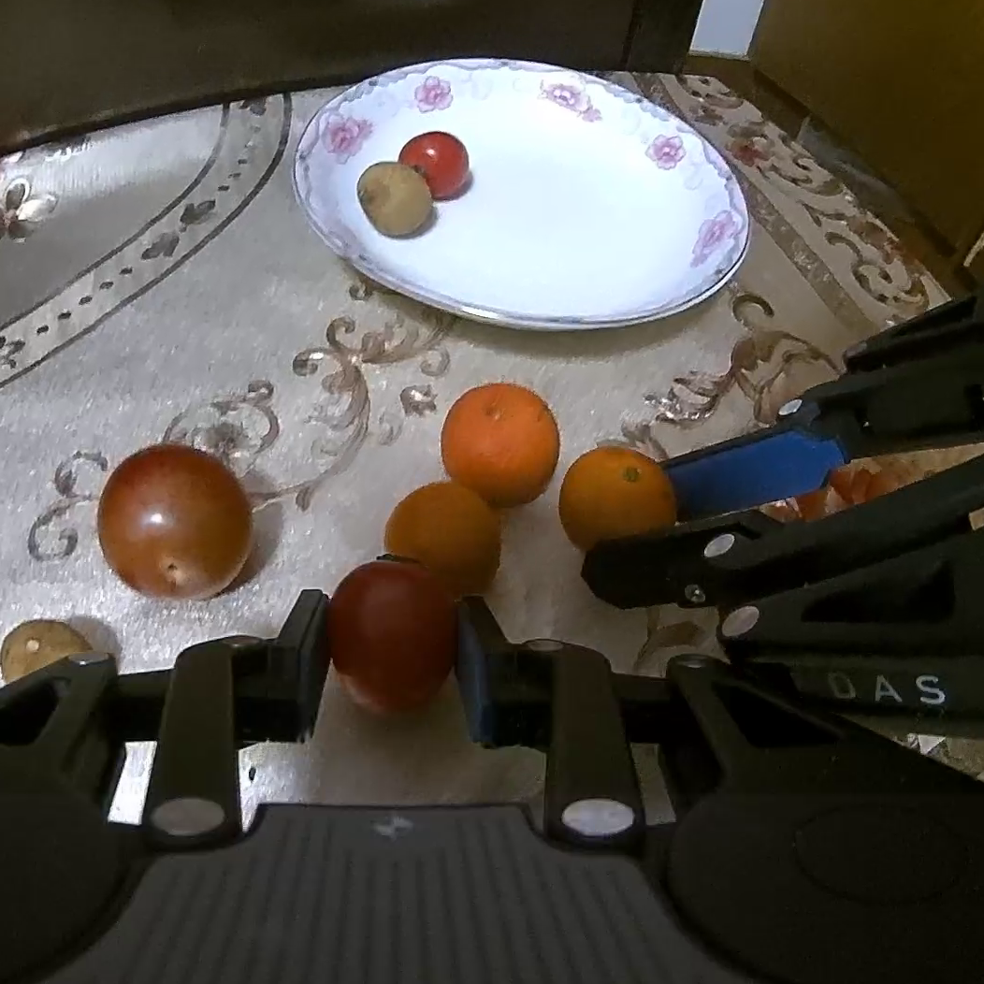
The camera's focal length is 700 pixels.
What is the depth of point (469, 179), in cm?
28.5
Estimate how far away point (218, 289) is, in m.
0.256
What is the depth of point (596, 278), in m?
0.253
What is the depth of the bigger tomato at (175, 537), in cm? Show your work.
Physical size ~ 4.0 cm
Endpoints: (175, 443), (175, 600)
Size in pixels = 600 - 443 = 157 px
Depth = focal length * physical size / size in pixels = 700 * 4.0 / 157 = 17.8 cm
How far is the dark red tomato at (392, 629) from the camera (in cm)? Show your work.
Physical size ~ 3.2 cm
Endpoints: (392, 562), (392, 713)
Size in pixels = 713 - 562 = 151 px
Depth = focal length * physical size / size in pixels = 700 * 3.2 / 151 = 14.8 cm
